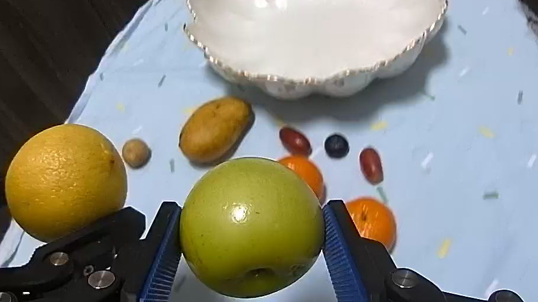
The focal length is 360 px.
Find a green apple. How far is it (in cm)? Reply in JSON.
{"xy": [251, 217], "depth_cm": 10.1}
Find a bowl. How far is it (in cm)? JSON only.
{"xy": [329, 13], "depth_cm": 43.0}
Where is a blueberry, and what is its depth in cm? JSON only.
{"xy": [336, 146], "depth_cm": 30.0}
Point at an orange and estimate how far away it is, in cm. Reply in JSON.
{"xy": [375, 222], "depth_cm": 22.3}
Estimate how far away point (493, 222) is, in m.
0.221
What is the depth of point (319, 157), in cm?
30.9
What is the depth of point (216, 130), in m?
0.318
